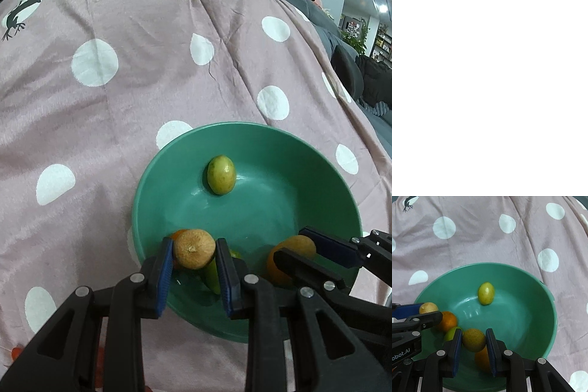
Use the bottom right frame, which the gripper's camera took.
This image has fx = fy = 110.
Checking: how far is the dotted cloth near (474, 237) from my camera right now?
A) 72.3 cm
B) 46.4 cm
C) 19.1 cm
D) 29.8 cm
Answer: D
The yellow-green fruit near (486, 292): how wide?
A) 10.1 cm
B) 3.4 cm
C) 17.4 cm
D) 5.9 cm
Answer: B
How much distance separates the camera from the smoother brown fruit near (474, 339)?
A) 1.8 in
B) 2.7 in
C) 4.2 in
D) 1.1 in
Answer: C
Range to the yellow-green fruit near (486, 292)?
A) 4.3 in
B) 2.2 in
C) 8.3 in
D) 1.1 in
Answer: C
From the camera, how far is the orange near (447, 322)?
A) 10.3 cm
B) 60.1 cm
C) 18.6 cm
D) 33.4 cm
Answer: C
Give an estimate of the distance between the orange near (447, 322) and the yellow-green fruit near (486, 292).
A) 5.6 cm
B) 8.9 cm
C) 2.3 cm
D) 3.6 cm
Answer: B
